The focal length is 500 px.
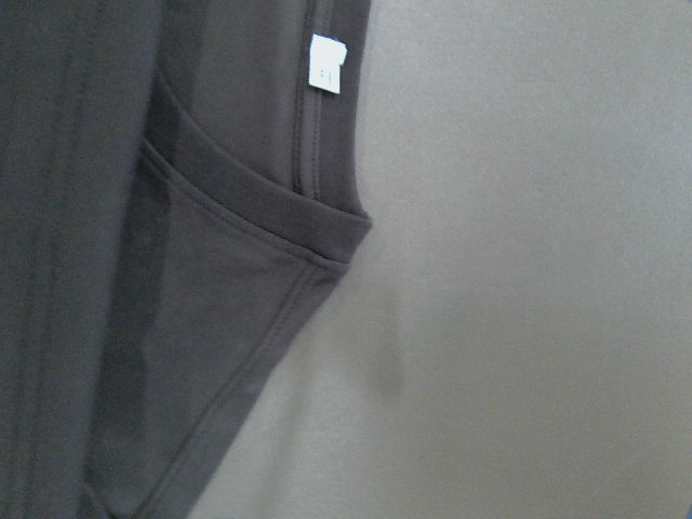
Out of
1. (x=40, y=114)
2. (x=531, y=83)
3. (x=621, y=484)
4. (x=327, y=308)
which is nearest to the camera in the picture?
(x=40, y=114)

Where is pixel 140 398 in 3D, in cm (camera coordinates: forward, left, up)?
(17.2, 7.1, -4.8)

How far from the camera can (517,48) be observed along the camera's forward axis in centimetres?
21.3

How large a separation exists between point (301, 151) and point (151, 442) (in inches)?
4.56

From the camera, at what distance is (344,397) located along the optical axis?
19.6 centimetres

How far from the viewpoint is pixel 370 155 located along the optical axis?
195 mm

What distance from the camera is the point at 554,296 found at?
225mm

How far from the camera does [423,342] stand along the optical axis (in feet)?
0.675

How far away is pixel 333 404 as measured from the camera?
195mm

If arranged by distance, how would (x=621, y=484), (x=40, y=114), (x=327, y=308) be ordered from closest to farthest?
(x=40, y=114) < (x=327, y=308) < (x=621, y=484)

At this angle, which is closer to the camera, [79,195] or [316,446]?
[79,195]

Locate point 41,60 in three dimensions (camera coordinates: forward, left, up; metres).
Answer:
(0.157, 0.096, 0.062)

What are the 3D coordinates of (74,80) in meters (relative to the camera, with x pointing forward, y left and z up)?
(0.160, 0.088, 0.057)

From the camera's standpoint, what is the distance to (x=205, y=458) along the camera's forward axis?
0.181 m

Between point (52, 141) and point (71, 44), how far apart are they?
31 mm

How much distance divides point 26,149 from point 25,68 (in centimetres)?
2.5

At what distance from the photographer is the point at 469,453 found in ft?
0.706

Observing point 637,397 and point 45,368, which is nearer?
point 45,368

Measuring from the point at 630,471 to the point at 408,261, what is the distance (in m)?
0.160

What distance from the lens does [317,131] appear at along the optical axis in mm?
185

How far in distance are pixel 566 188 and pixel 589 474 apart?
135mm

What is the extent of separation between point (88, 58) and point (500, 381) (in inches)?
7.84

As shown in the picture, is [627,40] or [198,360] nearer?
[198,360]
